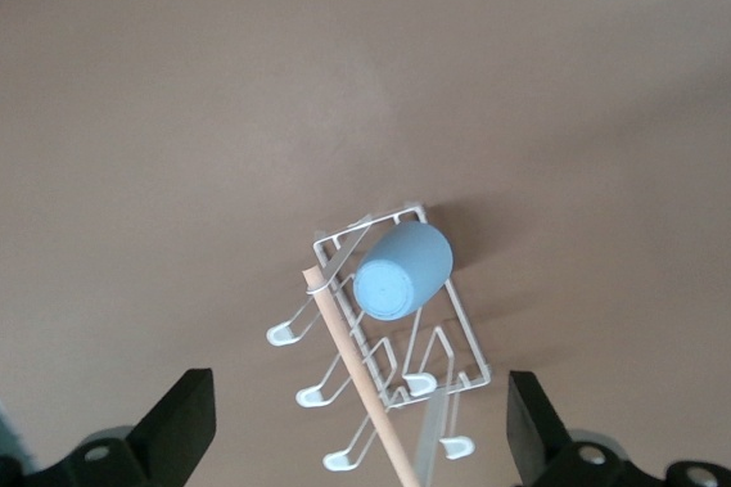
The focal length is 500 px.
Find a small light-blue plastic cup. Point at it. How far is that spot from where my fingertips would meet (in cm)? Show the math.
Where the fingertips would meet: at (360, 400), depth ~ 16.4 cm
Small light-blue plastic cup: at (409, 264), depth ~ 40.9 cm
Forward = object depth - fingertip depth = 40.9 - 16.4 = 24.5 cm
Right of the fingertips ~ 2.4 cm
Down from the fingertips ~ -2.0 cm
Straight-line distance = sqrt(forward**2 + right**2 + down**2) = sqrt(24.5**2 + 2.4**2 + (-2.0)**2) = 24.7 cm
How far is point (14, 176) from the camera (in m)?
0.65
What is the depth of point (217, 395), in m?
0.68
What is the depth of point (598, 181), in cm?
50.6
